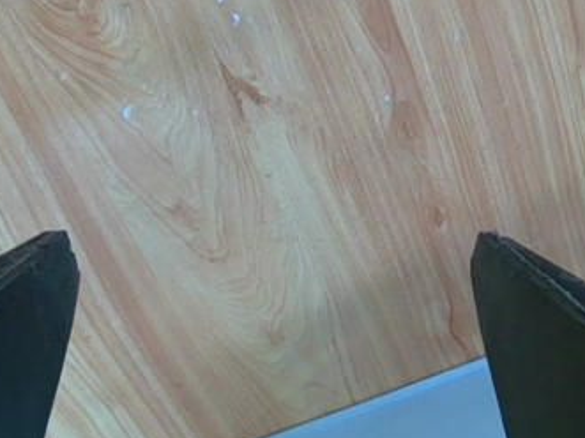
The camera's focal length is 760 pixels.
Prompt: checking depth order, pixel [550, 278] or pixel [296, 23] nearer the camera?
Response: Pixel [550, 278].

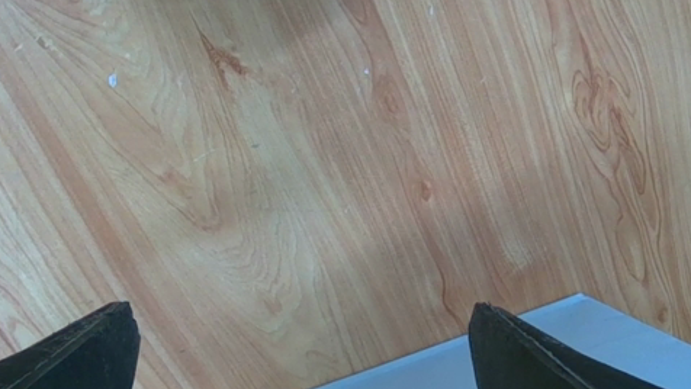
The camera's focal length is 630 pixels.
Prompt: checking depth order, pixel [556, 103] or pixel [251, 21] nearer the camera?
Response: Pixel [251, 21].

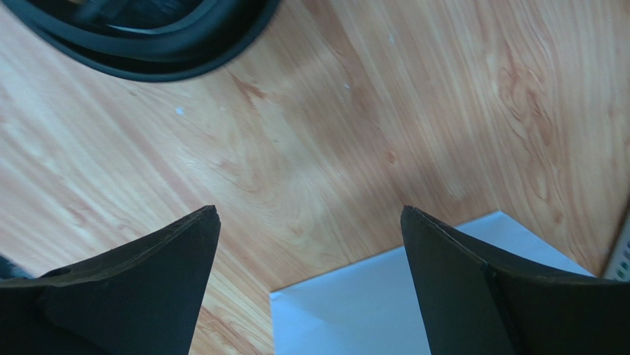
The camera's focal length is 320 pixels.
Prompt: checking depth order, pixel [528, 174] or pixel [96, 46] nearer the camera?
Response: Pixel [96, 46].

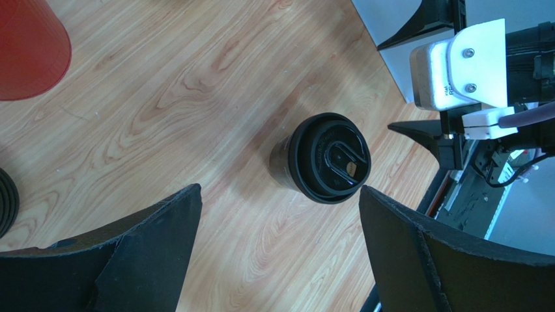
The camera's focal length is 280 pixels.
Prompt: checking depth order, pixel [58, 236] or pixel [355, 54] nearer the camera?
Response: Pixel [58, 236].

